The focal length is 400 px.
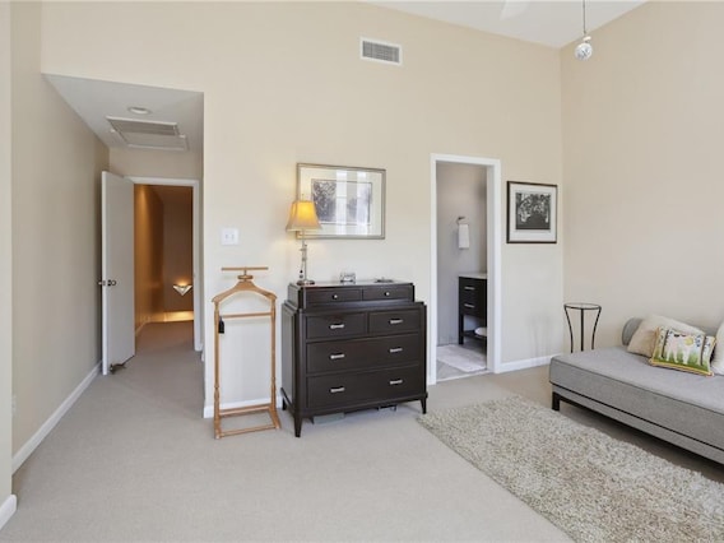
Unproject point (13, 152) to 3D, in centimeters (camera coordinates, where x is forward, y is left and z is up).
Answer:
(242, 210, 72)

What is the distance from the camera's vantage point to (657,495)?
6.52 feet

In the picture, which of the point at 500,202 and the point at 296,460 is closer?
the point at 296,460

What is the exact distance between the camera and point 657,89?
11.3 ft

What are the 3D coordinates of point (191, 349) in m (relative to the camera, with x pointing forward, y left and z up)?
(5.21, 2.21, -1.02)

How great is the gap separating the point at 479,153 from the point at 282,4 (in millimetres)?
2212

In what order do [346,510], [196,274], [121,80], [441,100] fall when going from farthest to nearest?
[196,274], [441,100], [121,80], [346,510]

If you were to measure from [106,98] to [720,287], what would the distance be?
500 centimetres

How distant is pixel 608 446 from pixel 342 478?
1.69m

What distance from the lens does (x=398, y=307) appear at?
9.79 feet

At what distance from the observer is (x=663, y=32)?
3.36 m

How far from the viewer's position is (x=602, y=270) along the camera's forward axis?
13.1 feet

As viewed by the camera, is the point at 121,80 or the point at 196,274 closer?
the point at 121,80

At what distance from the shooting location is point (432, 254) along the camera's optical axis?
3.75 meters

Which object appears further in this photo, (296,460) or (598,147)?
(598,147)

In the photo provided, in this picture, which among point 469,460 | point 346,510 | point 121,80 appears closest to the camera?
point 346,510

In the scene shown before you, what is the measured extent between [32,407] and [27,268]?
0.90m

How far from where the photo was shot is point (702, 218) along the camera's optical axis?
123 inches

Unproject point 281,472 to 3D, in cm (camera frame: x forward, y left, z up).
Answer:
(230, 46, -116)

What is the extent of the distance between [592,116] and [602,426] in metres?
3.00

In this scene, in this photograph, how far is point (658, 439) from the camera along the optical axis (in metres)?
2.52

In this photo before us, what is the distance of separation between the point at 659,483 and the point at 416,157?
2.92m

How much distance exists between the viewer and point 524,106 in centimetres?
420
